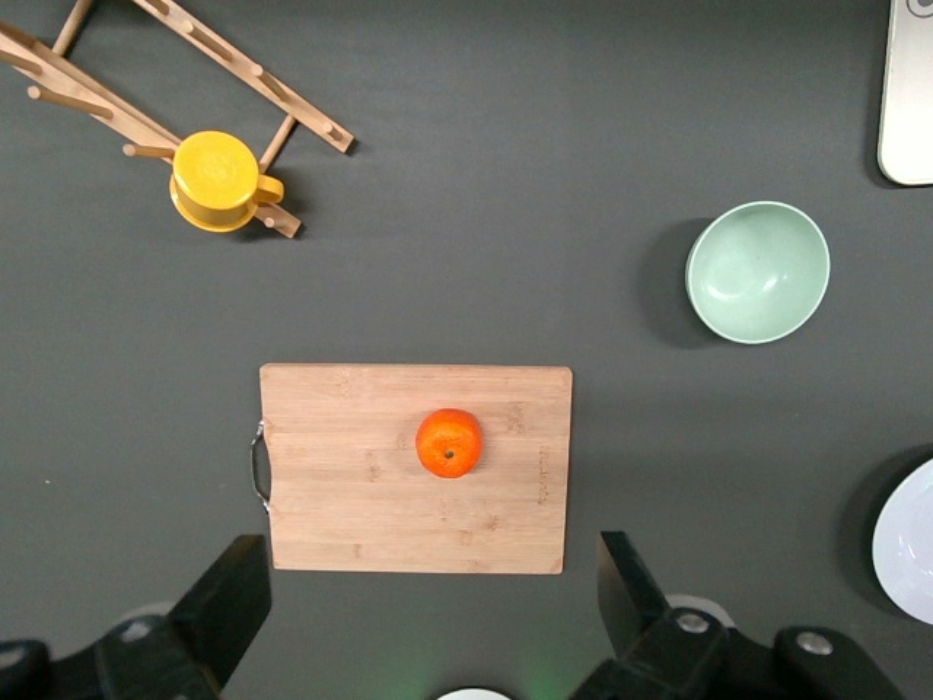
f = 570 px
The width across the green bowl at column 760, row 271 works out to 0.13 meters.
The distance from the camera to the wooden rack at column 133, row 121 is 0.51 meters.
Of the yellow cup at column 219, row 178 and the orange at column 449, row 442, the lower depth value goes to the yellow cup.
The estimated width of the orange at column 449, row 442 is 0.07 meters.
